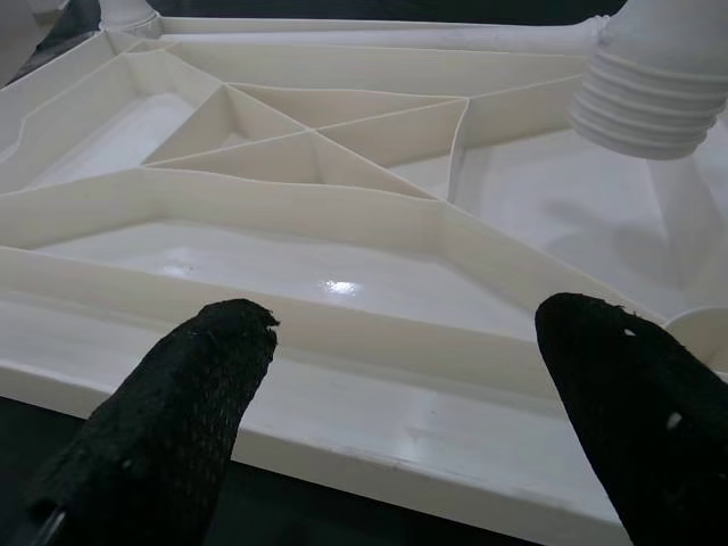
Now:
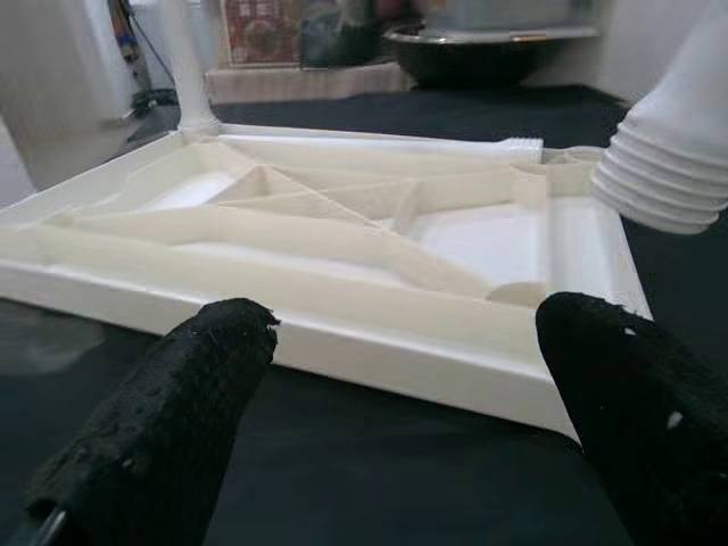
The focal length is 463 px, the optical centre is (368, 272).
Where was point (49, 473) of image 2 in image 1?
on the gripper
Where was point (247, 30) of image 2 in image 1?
out of view
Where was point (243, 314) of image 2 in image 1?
on the gripper
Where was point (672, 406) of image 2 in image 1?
on the gripper
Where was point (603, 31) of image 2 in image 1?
out of view
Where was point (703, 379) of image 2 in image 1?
on the gripper
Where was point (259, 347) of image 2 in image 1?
on the gripper
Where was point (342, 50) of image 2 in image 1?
out of view
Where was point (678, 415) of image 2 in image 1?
on the gripper
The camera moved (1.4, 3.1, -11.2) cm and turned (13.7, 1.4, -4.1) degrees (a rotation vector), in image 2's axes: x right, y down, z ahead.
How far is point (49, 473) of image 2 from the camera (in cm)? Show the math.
Same point in image 1: it moves with the camera, so can't triangulate
Estimated depth ≈ 5.4 cm
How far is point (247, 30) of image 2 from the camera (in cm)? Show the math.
Same point in image 1: out of view, so can't triangulate
Estimated depth ≈ 99.1 cm
